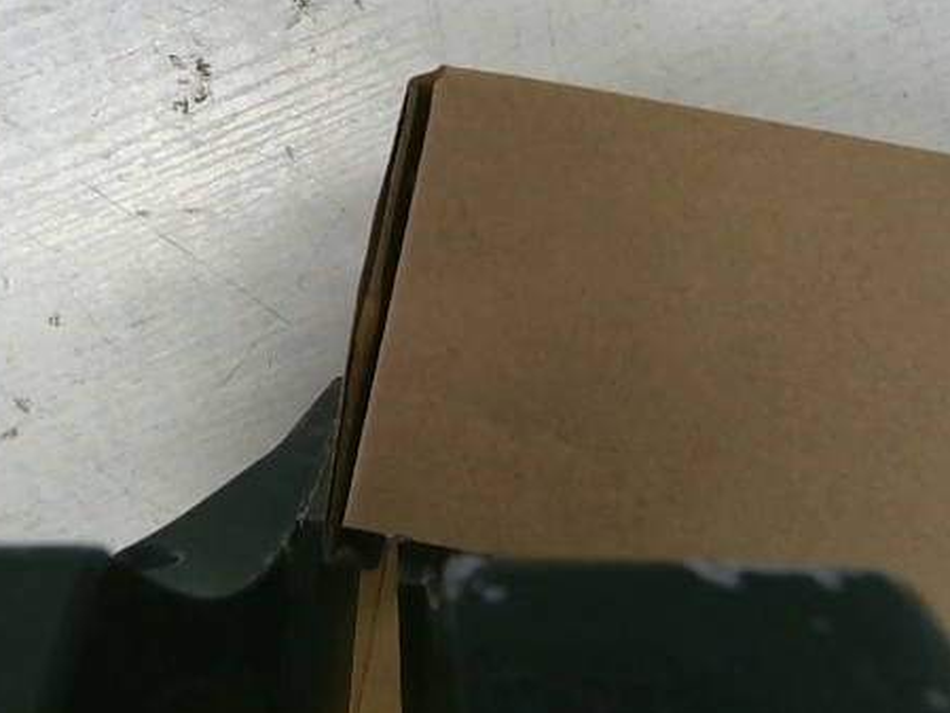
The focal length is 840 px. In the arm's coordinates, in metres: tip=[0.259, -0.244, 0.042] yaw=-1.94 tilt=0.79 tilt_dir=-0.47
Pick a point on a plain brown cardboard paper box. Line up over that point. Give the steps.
Plain brown cardboard paper box: pixel (673, 333)
Spot straight below the gripper: (373, 375)
Offset right in the picture: about 0.025 m
Offset up in the picture: about 0.022 m
Picture right, in the arm's axes = (cos(yaw), sin(yaw)) = (cos(-1.94), sin(-1.94)) = (-0.361, -0.933)
Picture up, in the arm's axes = (-sin(yaw), cos(yaw)) = (0.933, -0.361)
Move = offset right * picture right + offset up * picture up = 0.025 * (-0.361, -0.933) + 0.022 * (0.933, -0.361) = (0.012, -0.031) m
Goal = tip + move = (0.259, -0.244) + (0.012, -0.031) = (0.271, -0.275) m
Length of the move = sqrt(0.012^2 + (-0.031)^2) = 0.033 m
Lined up before the move (within 0.02 m)? 0.033 >= 0.02, so no
